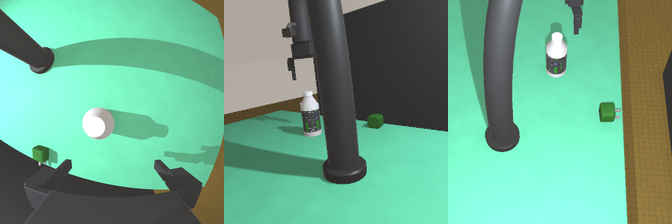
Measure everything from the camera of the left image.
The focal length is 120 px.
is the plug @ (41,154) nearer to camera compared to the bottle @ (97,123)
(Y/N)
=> N
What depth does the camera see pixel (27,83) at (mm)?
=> 306
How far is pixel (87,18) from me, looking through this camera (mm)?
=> 306
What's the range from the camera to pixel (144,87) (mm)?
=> 309
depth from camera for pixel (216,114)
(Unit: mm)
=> 312
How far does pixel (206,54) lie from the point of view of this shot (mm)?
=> 310
